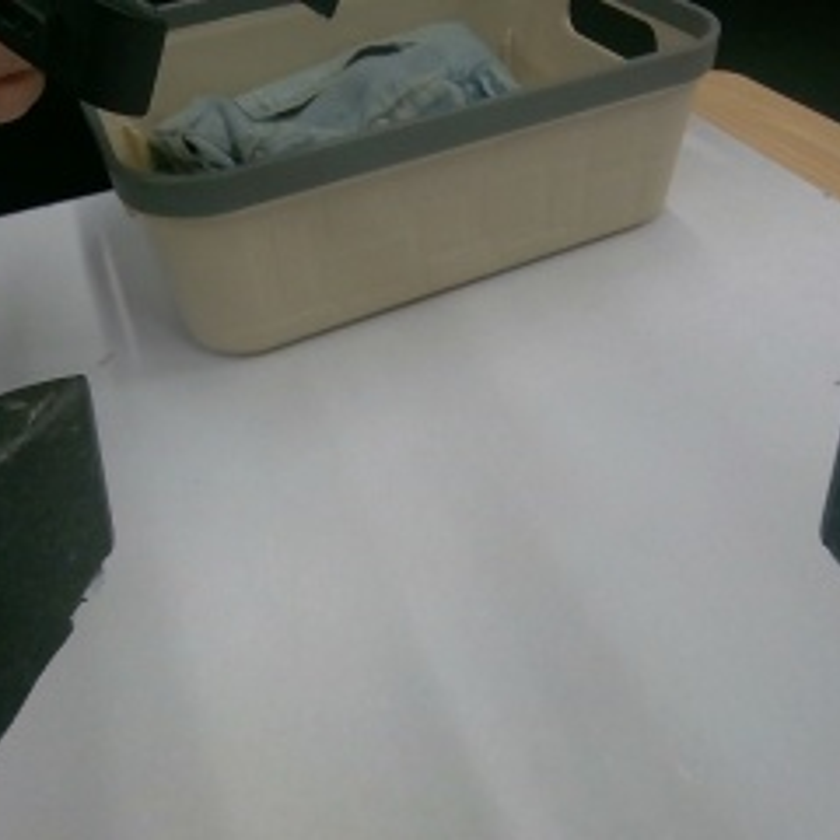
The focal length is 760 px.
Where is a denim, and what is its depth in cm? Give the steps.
Pixel: (411, 78)
Endpoints: (154, 158), (488, 53)
Size in the image = sqrt((488 - 154)^2 + (158 - 53)^2) = 350 px
True size ≈ 18.0 cm
Distance = focal length * true size / size in the image = 760 * 18.0 / 350 = 39.1 cm
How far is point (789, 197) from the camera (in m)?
0.396
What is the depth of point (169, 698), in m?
0.226
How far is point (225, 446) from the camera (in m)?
0.296
